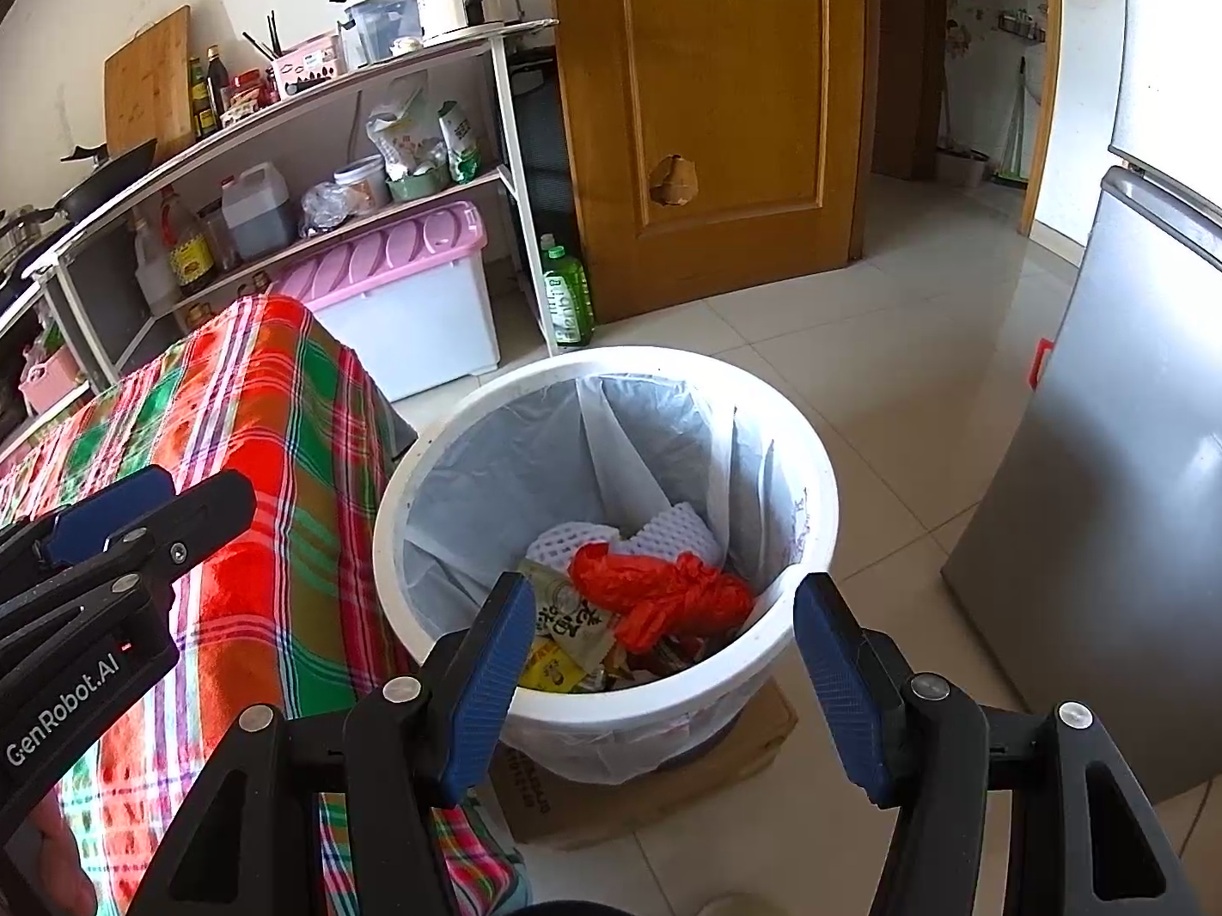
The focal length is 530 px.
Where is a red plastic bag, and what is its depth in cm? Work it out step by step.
Position in the image: (662, 598)
Edges: (654, 645), (663, 560)
Size in pixels = √((663 − 654)² + (645 − 560)²) = 85 px
Actual size ≈ 5.1 cm
Depth = focal length × actual size ÷ size in pixels = 530 × 5.1 ÷ 85 = 31.8 cm
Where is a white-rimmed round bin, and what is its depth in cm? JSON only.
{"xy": [595, 436], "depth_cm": 37.7}
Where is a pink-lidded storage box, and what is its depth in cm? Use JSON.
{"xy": [404, 292], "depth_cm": 92.0}
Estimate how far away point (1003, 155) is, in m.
2.38
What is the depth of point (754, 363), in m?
1.12
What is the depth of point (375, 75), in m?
0.64
